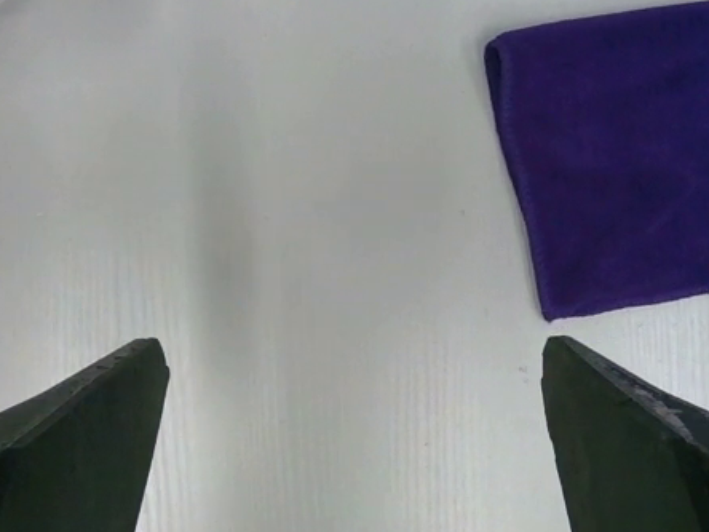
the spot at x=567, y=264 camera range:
33 centimeters
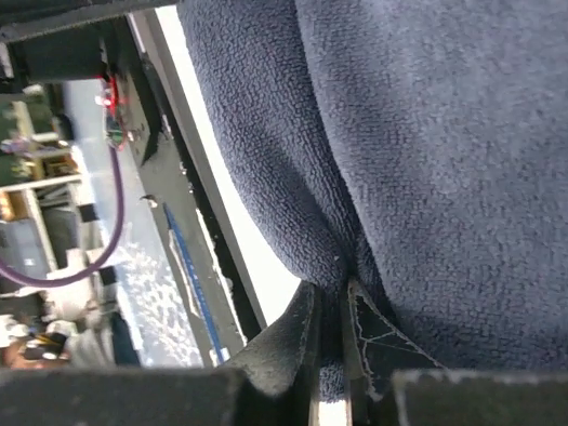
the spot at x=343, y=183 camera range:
14 centimeters
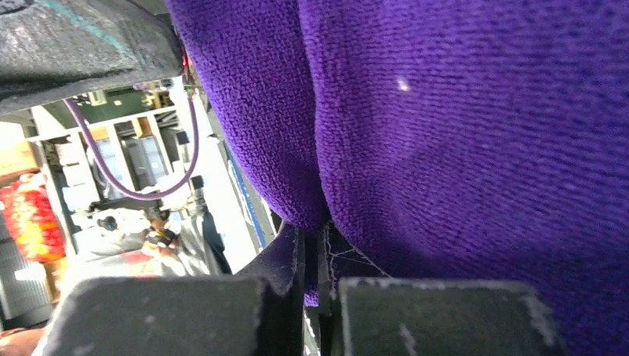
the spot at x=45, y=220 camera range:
280 centimeters
